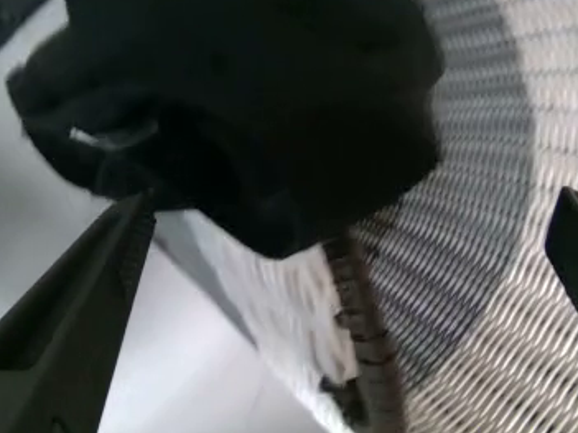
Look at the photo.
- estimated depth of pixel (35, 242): 587mm
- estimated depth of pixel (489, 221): 520mm
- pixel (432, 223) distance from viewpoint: 571mm
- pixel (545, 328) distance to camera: 455mm
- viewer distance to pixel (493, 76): 474mm
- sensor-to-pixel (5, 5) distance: 500mm
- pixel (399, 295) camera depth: 571mm
